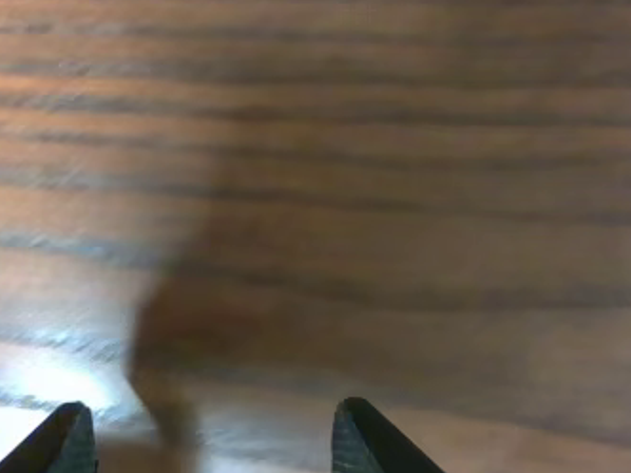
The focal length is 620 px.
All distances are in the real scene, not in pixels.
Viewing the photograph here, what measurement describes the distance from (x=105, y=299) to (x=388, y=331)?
0.051m

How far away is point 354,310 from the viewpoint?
0.112 meters

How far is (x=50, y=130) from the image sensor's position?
10.3cm

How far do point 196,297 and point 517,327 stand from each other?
0.185 ft

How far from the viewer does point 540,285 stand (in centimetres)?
11.5

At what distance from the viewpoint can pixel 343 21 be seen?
107mm

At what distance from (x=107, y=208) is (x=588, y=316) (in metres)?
0.086

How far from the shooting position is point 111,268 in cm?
10.7

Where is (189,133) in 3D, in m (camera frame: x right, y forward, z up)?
(-0.022, 0.106, 0.018)

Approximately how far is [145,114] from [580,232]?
0.256 ft

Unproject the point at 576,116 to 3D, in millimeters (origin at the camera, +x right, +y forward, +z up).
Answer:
(43, 113, 20)

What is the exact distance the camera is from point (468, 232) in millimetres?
113

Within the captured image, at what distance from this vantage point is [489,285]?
0.114 meters

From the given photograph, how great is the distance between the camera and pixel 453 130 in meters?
0.111

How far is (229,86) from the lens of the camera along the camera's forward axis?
4.18 inches

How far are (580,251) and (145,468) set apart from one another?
0.086 meters

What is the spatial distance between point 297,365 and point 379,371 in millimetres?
14

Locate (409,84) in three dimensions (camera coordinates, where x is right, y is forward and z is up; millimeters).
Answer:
(16, 110, 26)
